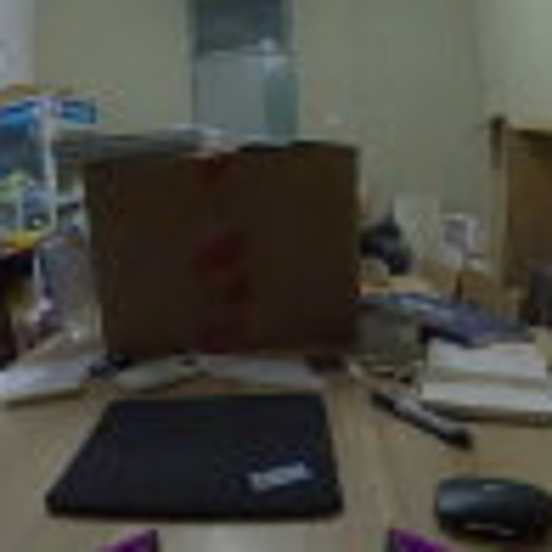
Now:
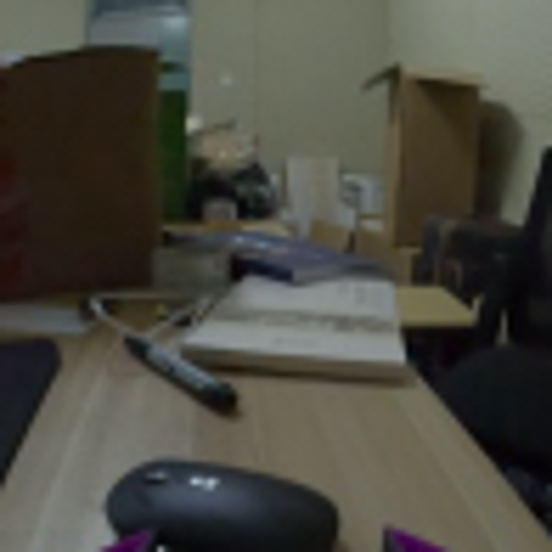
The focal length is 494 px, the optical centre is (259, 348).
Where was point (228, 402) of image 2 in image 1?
[467, 440]
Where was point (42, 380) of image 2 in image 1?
[320, 424]
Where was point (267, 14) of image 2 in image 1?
[365, 54]
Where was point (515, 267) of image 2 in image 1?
out of view
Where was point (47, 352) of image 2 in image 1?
[313, 402]
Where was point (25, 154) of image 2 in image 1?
[249, 231]
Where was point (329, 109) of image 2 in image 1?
[429, 148]
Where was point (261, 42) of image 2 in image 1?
[362, 82]
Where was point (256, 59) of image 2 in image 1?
[358, 99]
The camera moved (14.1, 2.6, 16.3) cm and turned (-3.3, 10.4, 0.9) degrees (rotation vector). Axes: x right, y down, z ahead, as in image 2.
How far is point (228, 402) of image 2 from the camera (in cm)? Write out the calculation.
In image 1: (467, 440)
Lens distortion: too large to triangulate
Depth by eye ≈ 31.8 cm
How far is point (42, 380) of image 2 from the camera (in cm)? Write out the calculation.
In image 1: (320, 424)
Lens distortion: too large to triangulate
Depth by eye ≈ 34.7 cm
